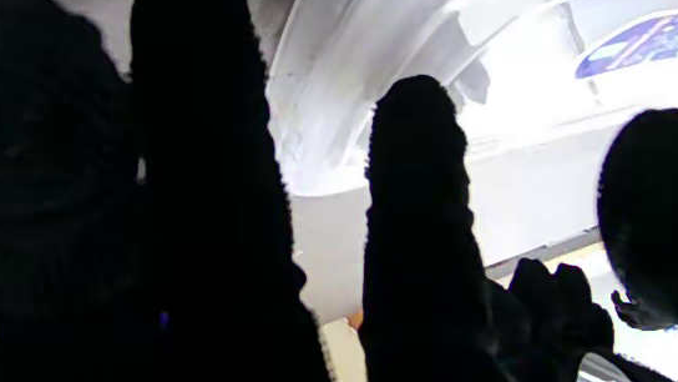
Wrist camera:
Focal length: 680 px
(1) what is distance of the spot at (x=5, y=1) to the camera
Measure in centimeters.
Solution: 4.8 centimeters
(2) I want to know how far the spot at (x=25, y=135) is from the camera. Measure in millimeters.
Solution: 49 millimeters
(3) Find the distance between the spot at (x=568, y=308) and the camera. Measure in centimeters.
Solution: 26.0 centimeters
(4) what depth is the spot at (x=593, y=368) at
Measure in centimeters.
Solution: 20.8 centimeters
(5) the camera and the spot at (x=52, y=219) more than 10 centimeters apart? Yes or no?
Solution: no
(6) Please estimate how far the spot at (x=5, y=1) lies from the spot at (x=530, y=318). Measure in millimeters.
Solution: 225 millimeters
